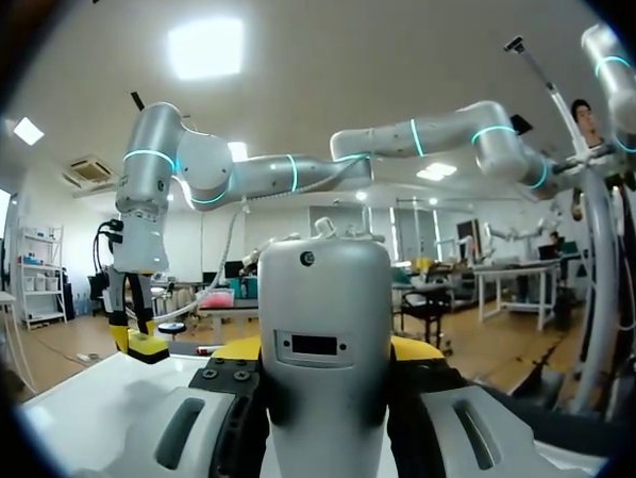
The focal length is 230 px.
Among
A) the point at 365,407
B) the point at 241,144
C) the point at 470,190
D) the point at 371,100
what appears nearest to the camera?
the point at 365,407

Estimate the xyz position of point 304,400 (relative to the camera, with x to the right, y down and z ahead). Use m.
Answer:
(-0.006, 0.061, 0.069)

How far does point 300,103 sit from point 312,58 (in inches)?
25.68

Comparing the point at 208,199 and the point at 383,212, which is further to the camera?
the point at 383,212

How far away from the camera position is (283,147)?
299.7 centimetres

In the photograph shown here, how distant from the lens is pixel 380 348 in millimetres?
74

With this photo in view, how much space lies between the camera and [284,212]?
15.877 ft

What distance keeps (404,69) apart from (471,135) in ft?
5.980

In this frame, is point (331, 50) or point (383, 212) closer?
point (331, 50)

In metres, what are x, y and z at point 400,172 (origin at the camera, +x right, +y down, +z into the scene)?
(1.523, -1.239, 3.878)

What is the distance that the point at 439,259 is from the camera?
4.468 metres

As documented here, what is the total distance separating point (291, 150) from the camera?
3112mm

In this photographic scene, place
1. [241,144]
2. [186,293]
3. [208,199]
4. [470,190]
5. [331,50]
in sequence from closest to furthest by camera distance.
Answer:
[208,199]
[331,50]
[241,144]
[186,293]
[470,190]

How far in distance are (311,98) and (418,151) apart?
79.72 inches

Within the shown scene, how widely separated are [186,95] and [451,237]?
17.899 ft

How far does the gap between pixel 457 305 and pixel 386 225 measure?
2.395 metres

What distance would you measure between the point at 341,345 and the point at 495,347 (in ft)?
8.205

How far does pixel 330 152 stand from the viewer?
10.546ft

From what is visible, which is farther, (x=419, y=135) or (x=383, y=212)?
(x=383, y=212)

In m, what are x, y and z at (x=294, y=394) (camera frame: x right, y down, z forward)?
(-0.010, 0.059, 0.071)

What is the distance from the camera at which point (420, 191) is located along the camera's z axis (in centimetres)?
463.7

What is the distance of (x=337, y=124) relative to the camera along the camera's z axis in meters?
2.519

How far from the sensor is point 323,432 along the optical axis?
0.065 meters
